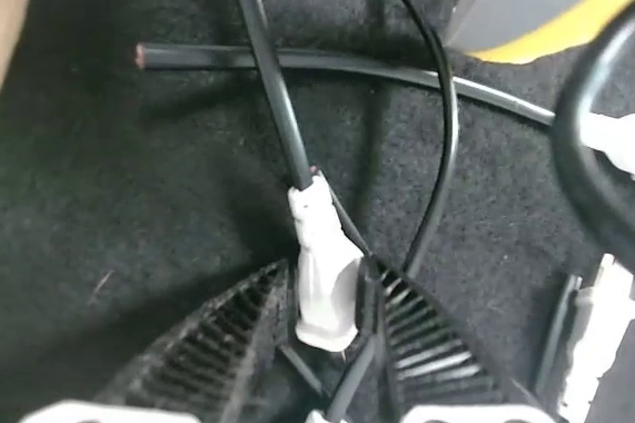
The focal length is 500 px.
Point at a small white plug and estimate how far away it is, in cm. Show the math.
Position in the image: (324, 285)
Endpoints: (299, 264), (360, 260)
Span in pixels = sqrt((360 - 299)**2 + (264 - 260)**2) = 61 px
Actual span ~ 1.4 cm
Distance = focal length * actual span / span in pixels = 500 * 1.4 / 61 = 11.5 cm
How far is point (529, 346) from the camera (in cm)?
17.2
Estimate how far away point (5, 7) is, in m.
0.098
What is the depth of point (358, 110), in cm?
13.1
